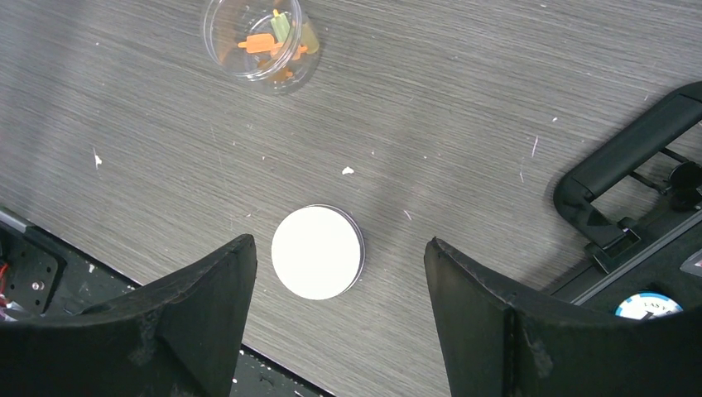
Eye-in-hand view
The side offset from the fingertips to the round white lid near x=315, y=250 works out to 0.024 m to the left.
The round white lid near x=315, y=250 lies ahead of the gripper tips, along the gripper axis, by 0.088 m.
